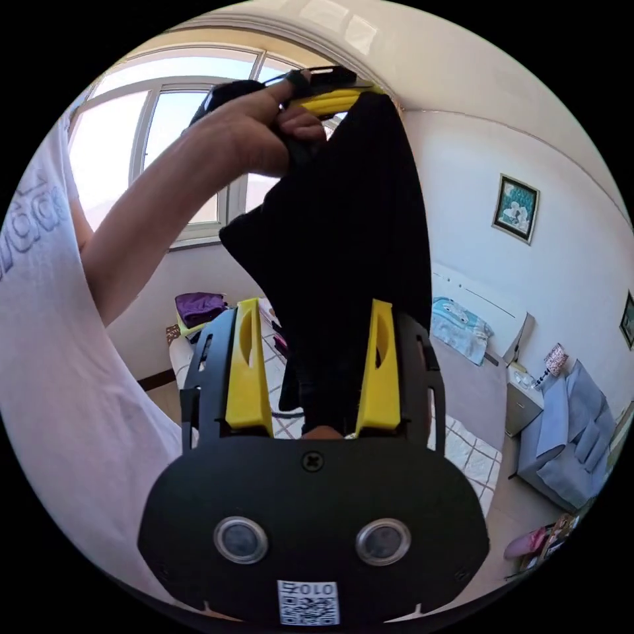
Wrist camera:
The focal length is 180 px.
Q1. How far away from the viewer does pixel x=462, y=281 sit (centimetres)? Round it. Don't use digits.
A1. one hundred fifty-eight centimetres

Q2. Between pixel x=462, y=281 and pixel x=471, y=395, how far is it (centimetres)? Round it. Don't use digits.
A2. one hundred twenty-two centimetres

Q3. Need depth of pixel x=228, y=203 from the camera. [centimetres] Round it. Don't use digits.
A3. one hundred twelve centimetres

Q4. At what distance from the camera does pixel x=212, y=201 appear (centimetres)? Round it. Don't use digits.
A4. one hundred six centimetres

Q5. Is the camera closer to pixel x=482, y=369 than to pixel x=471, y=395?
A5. no

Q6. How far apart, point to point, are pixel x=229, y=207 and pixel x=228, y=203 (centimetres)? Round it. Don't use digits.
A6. four centimetres

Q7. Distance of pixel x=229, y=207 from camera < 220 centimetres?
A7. yes

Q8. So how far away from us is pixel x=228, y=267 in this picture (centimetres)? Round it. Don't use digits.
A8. one hundred twenty-three centimetres

